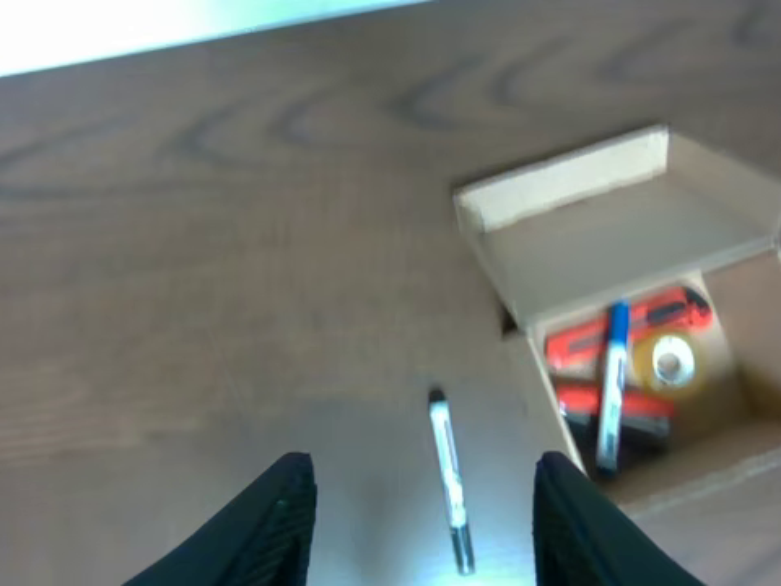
To grasp the tape roll, what opening width is needed? Use metres. Roughly is fine.
Answer:
Approximately 0.06 m.
Looking at this photo, what's the depth of the tape roll? Use metres. Roughly is fine.
Answer:
Approximately 0.45 m.
Guess how far the box is from the lens. Use metres. Roughly is fine.
Answer:
Approximately 0.44 m.
Estimate depth: the blue marker at x=610, y=414. Use metres. Roughly is fine.
Answer:
Approximately 0.41 m.
